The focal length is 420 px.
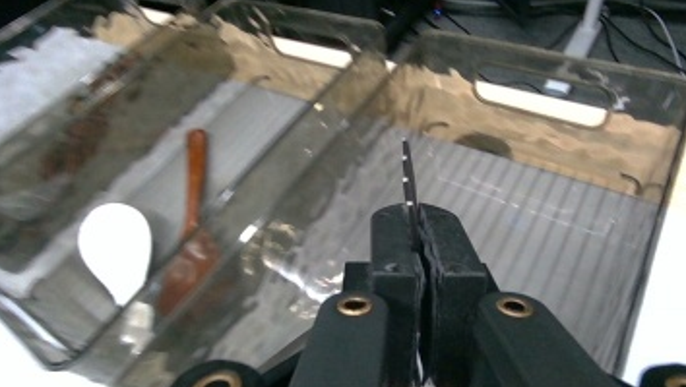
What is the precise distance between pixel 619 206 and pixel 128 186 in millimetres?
346

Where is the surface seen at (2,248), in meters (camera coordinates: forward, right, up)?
(0.300, -0.233, -0.038)

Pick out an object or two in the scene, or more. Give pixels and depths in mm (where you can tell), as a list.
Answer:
- pale spoon (117, 246): 283 mm
- brown spoon (192, 225)
- thin metal knife (407, 178)

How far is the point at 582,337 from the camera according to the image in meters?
0.204

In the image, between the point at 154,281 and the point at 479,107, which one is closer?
the point at 154,281

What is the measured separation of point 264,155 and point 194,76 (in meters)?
0.168

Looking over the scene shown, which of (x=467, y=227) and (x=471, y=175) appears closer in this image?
(x=467, y=227)

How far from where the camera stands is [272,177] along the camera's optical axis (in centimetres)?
23.7

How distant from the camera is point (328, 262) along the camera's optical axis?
0.261 m

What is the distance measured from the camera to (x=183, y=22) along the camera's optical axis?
0.359m

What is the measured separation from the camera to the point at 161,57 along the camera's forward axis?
12.81 inches

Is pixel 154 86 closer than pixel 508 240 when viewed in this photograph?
No

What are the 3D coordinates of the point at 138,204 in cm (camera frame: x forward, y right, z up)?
(33.3, -15.7, -0.8)

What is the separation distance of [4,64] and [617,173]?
507 mm

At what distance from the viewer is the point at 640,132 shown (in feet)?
0.750

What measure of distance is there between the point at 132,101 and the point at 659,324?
360 mm

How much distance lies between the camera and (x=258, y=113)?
373mm

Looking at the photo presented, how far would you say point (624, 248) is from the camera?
227 millimetres
